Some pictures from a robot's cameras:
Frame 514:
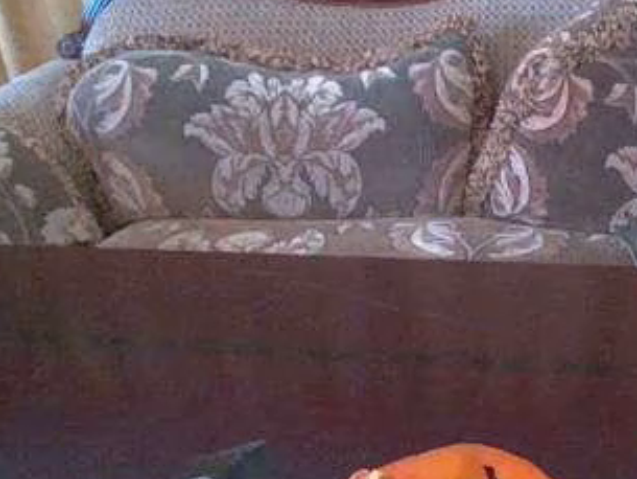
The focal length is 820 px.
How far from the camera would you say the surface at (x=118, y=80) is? Roughly 1.38m.
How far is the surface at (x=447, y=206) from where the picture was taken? Roughly 1.30m.
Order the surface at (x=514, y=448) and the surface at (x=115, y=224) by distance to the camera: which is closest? The surface at (x=514, y=448).
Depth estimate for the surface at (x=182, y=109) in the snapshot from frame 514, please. Roughly 1.36m.
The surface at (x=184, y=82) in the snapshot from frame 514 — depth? Roughly 1.37m.
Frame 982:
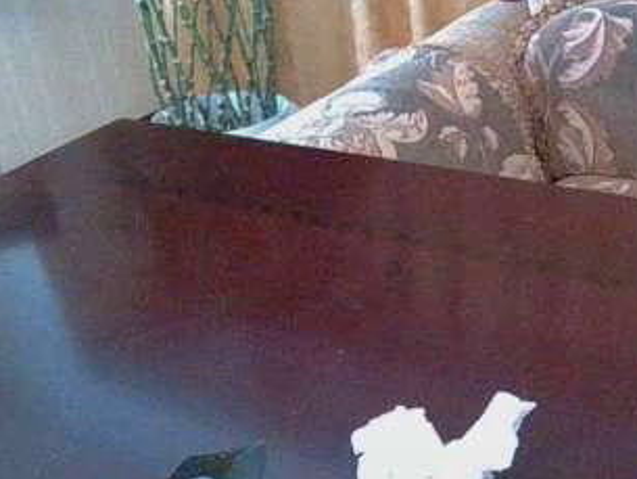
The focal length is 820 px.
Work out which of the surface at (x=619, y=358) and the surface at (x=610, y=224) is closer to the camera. The surface at (x=619, y=358).
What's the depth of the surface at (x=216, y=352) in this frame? Roughly 0.33m.
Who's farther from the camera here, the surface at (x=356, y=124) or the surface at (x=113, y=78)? The surface at (x=113, y=78).
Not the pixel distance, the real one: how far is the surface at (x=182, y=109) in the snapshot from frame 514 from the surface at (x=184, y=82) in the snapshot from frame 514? Roughly 0.05m.
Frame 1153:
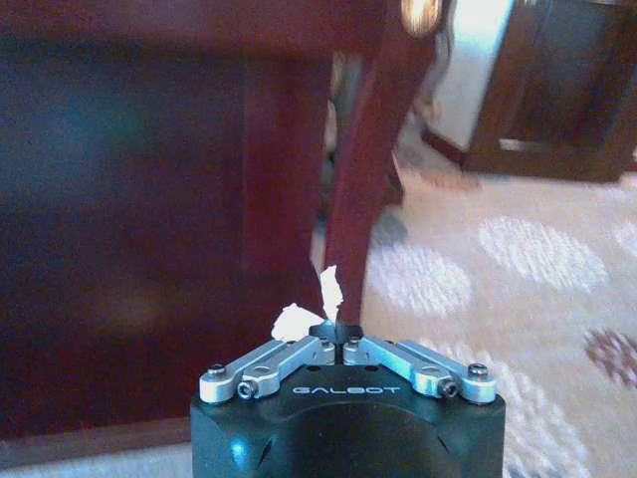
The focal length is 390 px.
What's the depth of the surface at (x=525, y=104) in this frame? Roughly 1.68m.
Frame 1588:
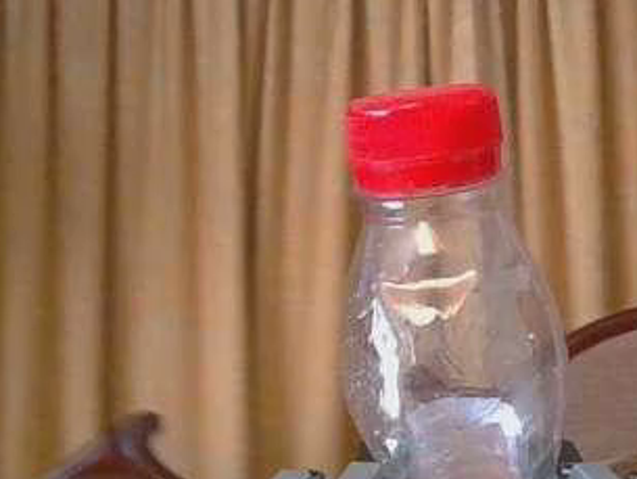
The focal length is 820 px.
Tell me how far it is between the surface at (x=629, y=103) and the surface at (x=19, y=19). Roughly 1.68m.
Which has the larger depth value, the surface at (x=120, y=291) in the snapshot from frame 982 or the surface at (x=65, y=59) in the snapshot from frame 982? The surface at (x=65, y=59) in the snapshot from frame 982.
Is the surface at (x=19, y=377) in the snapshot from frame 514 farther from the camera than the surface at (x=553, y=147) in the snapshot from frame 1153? No.
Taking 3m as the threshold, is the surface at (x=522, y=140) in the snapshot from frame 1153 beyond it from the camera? No.
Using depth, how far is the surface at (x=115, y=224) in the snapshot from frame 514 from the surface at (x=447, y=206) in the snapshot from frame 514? Roughly 0.56m.
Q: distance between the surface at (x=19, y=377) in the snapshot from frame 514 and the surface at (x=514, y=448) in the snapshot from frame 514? Roughly 0.18m.
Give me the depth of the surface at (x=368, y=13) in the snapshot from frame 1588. Roughly 2.22m.
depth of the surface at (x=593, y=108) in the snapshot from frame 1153 Roughly 1.70m.
